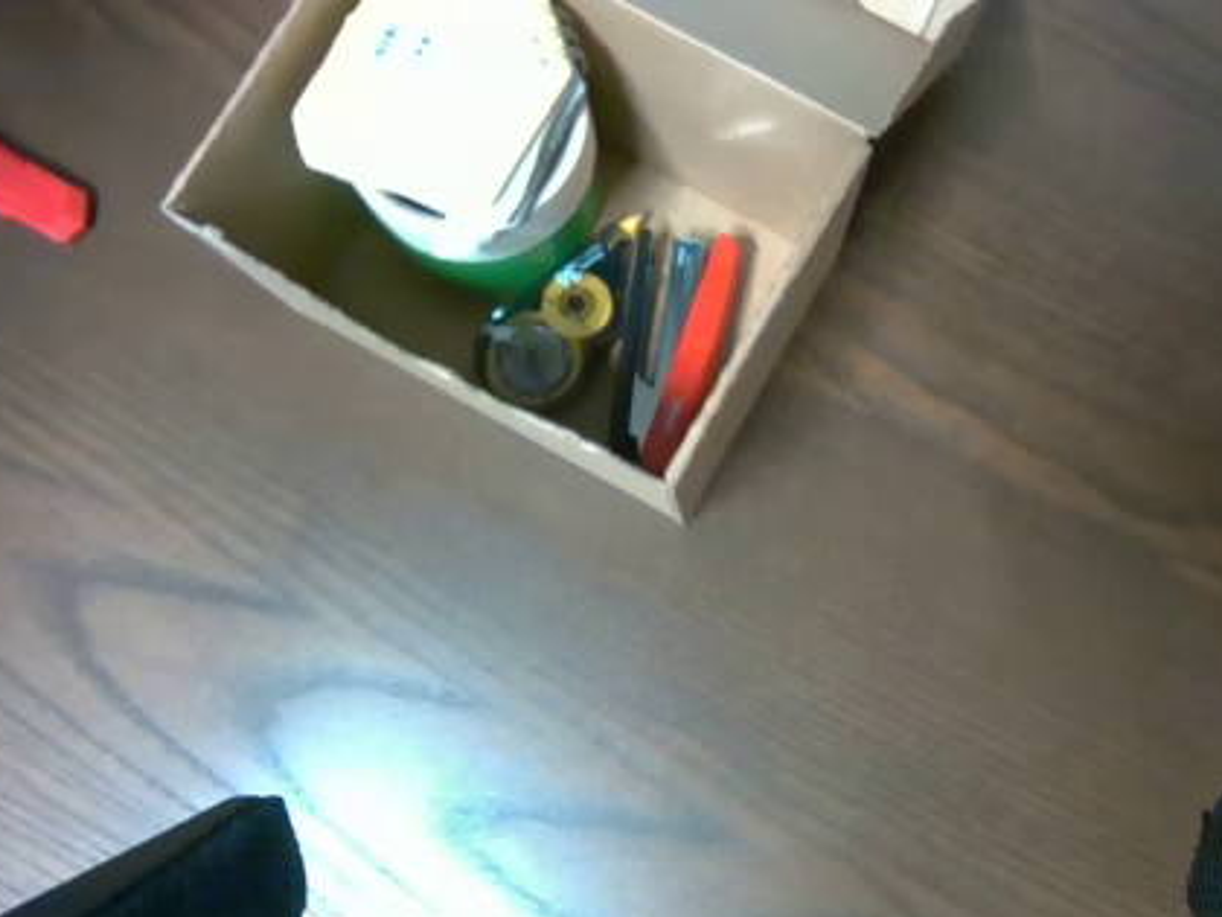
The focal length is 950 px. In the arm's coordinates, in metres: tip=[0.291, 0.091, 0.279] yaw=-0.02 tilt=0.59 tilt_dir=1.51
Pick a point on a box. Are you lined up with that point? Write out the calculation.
Box: pixel (752, 88)
Spot straight below the gripper: (725, 718)
Offset right in the image ≈ 0.007 m
Offset up in the image ≈ 0.214 m
Image right, in the arm's axes = (cos(yaw), sin(yaw)) = (cos(-0.02), sin(-0.02)) = (1.000, -0.020)
Image up, in the arm's axes = (-sin(yaw), cos(yaw)) = (0.020, 1.000)
Move = offset right × image right + offset up × image up = 0.007 × (1.000, -0.020) + 0.214 × (0.020, 1.000) = (0.011, 0.214) m
New position = tip + move = (0.291, 0.091) + (0.011, 0.214) = (0.302, 0.305) m
Distance to move = √(0.011² + 0.214²) = 0.214 m
Lined up (within 0.02 m)? 0.214 ≥ 0.02, so no
